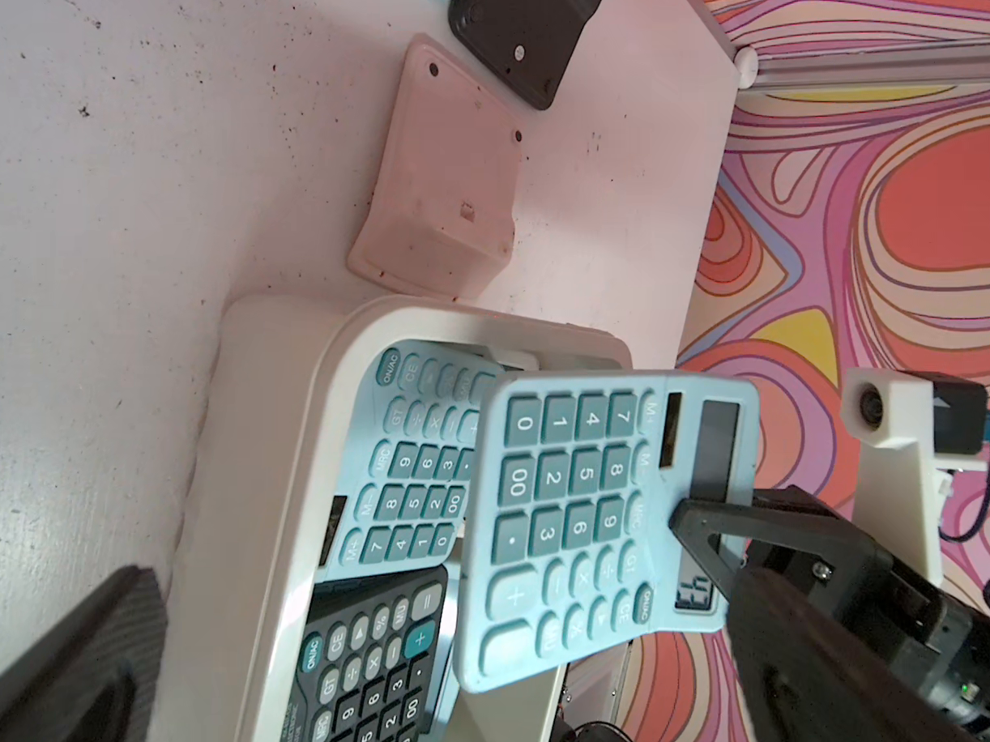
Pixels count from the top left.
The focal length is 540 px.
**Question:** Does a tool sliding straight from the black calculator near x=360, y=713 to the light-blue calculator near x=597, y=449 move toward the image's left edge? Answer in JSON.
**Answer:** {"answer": "no"}

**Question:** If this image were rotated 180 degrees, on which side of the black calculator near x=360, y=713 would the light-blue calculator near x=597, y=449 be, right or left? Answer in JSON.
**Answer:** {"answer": "left"}

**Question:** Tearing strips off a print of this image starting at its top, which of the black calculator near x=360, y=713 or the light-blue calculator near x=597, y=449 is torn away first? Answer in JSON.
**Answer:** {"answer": "the light-blue calculator"}

